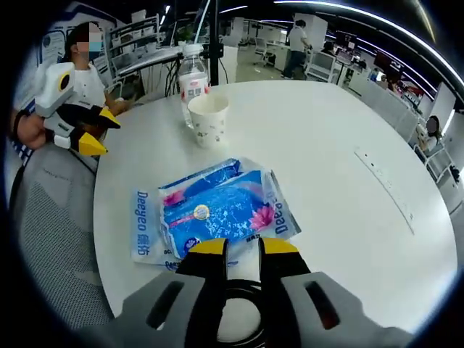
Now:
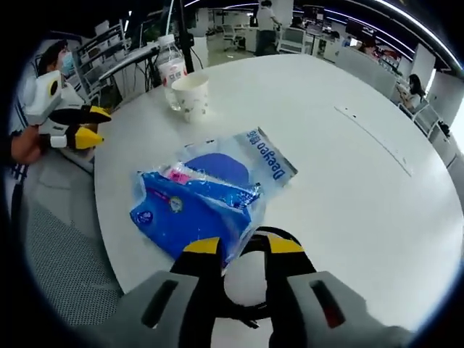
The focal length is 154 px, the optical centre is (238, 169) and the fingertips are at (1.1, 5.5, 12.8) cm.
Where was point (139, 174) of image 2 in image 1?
[140, 195]
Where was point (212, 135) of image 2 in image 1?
[222, 167]
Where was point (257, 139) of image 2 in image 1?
[267, 185]
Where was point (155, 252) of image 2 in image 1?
[147, 274]
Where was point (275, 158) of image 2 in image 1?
[281, 212]
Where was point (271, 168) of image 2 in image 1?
[275, 221]
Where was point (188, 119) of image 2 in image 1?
[201, 144]
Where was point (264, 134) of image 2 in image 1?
[275, 180]
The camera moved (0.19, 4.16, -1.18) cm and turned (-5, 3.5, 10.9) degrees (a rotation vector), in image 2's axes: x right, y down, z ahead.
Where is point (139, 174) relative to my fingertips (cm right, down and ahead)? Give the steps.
In image 1: (140, 195)
Lens distortion: too large to triangulate
Depth ≈ 18.7 cm
Right of the camera ≈ -14.2 cm
Down from the camera ≈ 0.7 cm
Offset = (right, down, depth) − fingertips = (-14.2, 0.7, 18.7) − (1.1, 5.5, 12.8) = (-15.3, -4.8, 5.9) cm
Between the fingers? no
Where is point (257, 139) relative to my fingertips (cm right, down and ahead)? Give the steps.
In image 1: (267, 185)
Lens distortion: small
With the camera's turn undone = (267, 185) rotated by (5, -3.5, -10.9) degrees = (259, 167)
Parallax in y = 167 − 139 = 28 px
Pixels from centre = 167 − 169 = -2 px
Depth = (focal length × move down − pixels from centre × move ahead) / parallax = (154 × 4.16 − (-2) × (-1.18)) / 28 = (640.64 − 2.36) / 28 = 638.28 / 28 = 22.8 cm
Right of the camera ≈ 2.8 cm
Down from the camera ≈ -4.6 cm
Offset = (right, down, depth) − fingertips = (2.8, -4.6, 22.8) − (1.1, 5.5, 12.8) = (1.7, -10.1, 10.0) cm
Between the fingers? no
